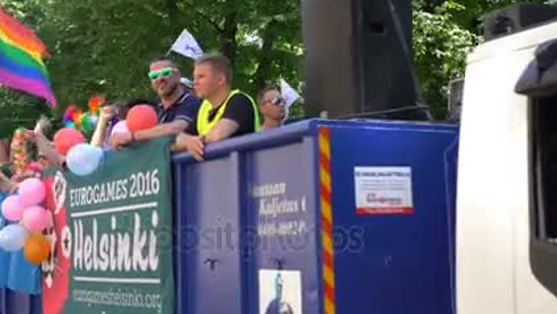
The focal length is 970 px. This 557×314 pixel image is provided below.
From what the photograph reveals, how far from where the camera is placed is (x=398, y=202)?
3784 mm

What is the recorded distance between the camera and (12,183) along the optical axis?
766 cm

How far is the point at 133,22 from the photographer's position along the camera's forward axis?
68.5 feet

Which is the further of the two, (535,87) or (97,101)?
(97,101)

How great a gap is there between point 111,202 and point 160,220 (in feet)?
2.29

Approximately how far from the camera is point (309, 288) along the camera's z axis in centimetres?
368

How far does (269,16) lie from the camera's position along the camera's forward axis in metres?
19.8

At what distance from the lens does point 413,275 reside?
3801 mm

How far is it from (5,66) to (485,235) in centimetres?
741

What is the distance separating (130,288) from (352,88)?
1620mm

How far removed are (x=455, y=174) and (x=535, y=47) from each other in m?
0.89

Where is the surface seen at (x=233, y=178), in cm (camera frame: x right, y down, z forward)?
(-20, 9, 427)

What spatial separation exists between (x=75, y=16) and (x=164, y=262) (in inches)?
724

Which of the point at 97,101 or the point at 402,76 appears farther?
the point at 97,101

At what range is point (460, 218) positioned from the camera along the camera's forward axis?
127 inches

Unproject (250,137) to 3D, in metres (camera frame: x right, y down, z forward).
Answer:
(-0.12, -0.08, 4.10)

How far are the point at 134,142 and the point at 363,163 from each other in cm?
190

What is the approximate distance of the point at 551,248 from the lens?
9.27ft

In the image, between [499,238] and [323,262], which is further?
[323,262]

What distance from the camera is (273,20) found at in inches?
774

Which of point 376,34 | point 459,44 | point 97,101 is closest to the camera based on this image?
point 376,34

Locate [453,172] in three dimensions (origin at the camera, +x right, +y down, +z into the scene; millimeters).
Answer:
(688, 62, 3839)

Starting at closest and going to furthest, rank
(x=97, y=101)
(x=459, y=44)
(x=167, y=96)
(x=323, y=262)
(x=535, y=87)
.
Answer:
1. (x=535, y=87)
2. (x=323, y=262)
3. (x=167, y=96)
4. (x=97, y=101)
5. (x=459, y=44)
